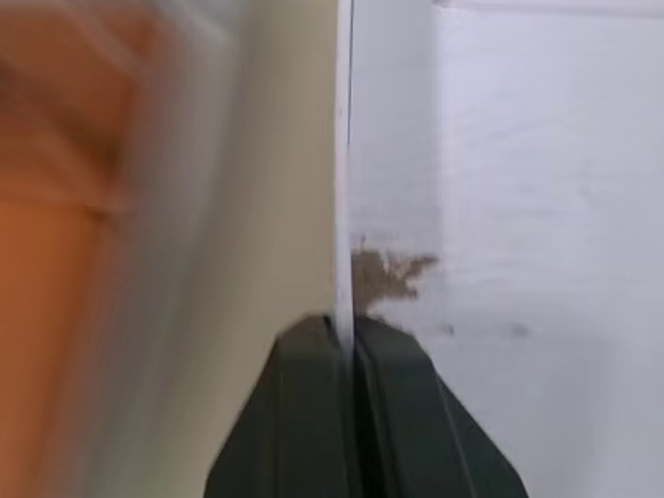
Is the separation between the spot at column 294, row 353 and the camera under 3.4 centimetres? Return a boolean.

false

How far away from the viewer does the spot at column 650, row 369 sit? (in centimetres) Answer in a sentence.

Relative to the camera, the spot at column 650, row 369 sits at a depth of 11.8 centimetres.

Tell me if the spot at column 569, row 369 is beyond 25 centimetres from the camera. Return a boolean.

false

